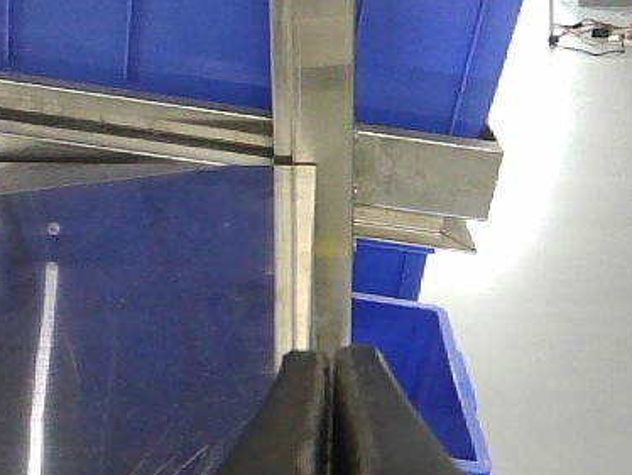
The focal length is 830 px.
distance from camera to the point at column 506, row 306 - 200.0 centimetres
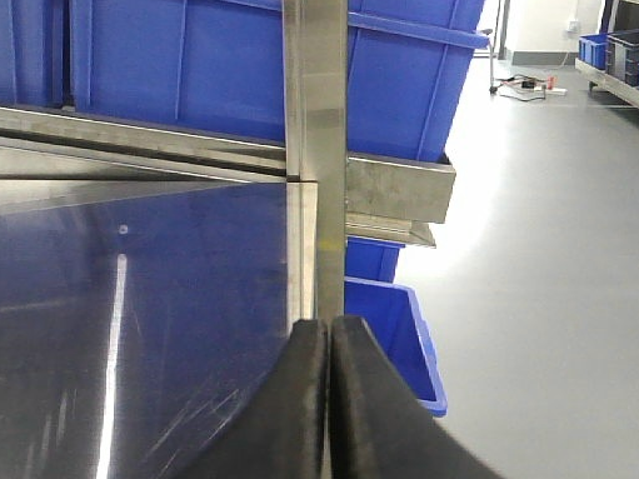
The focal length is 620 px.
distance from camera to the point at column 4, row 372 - 37.1 centimetres
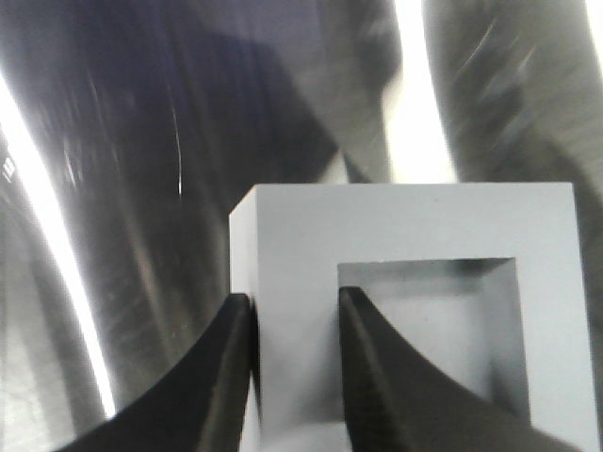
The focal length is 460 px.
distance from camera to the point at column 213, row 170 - 22.1 centimetres
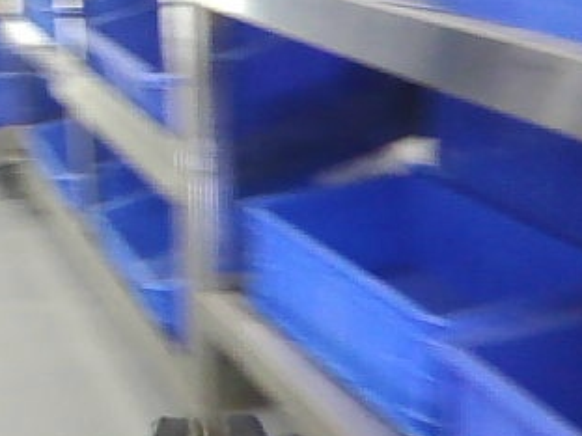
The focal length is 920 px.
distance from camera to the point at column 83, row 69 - 197.9 centimetres
